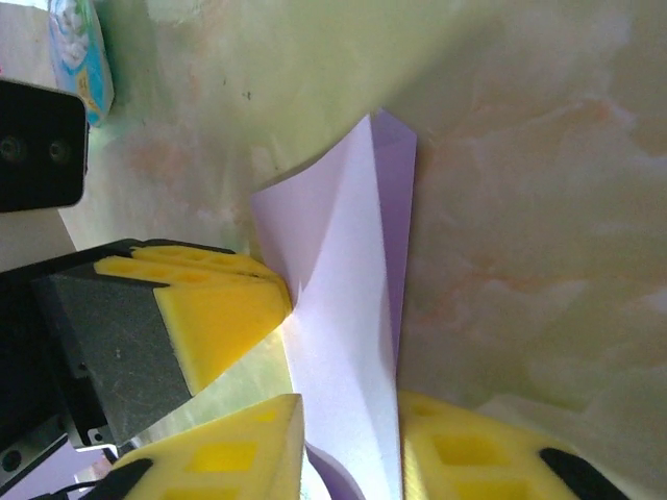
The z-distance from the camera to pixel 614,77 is 6.6cm.
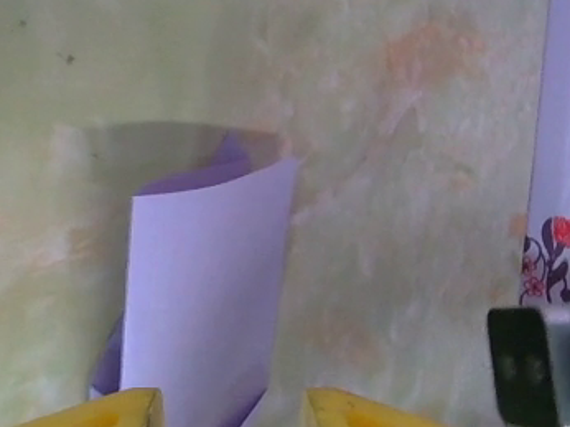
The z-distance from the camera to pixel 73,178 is 17.5cm.
